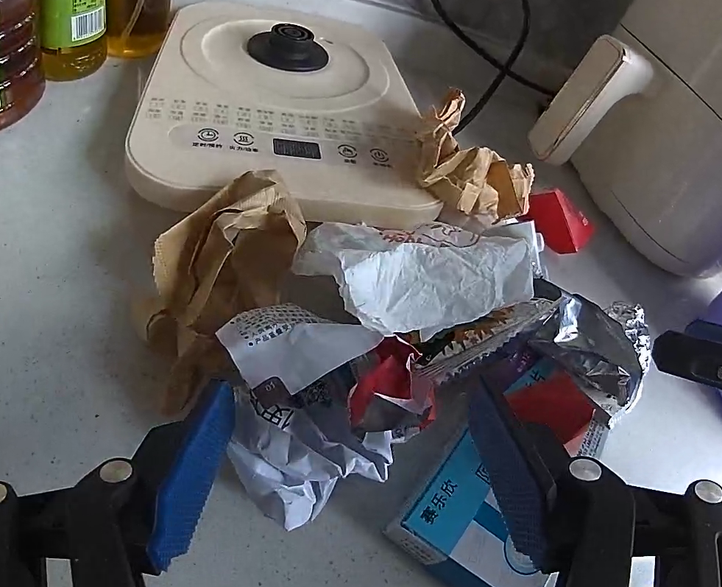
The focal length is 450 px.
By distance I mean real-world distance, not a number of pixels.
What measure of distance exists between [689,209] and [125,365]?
363mm

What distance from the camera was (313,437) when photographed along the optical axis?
0.386ft

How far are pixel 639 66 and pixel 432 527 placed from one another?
0.303m

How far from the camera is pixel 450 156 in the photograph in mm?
209

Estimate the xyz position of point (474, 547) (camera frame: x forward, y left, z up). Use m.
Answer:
(0.135, -0.039, -0.088)

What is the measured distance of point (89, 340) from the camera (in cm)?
15.4

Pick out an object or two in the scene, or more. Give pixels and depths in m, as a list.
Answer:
- cream air fryer (709, 104): 0.223 m
- cream induction cooker (274, 104): 0.233 m
- crumpled white wrapper (296, 459): 0.117 m
- red packet (563, 227): 0.268 m

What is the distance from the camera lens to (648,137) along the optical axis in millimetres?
274

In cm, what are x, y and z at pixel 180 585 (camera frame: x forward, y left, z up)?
(11.8, 5.8, -9.7)

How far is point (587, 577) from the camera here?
4.7 centimetres

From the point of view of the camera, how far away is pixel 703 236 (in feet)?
0.905

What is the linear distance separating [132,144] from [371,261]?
13.3 cm

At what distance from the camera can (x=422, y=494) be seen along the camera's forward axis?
14.3cm

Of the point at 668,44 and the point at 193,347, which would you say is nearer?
the point at 193,347

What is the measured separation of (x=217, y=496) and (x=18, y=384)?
0.087m

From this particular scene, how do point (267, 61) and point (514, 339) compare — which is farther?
point (267, 61)

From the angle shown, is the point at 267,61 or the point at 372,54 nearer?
the point at 267,61

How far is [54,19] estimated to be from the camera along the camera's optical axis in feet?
0.633
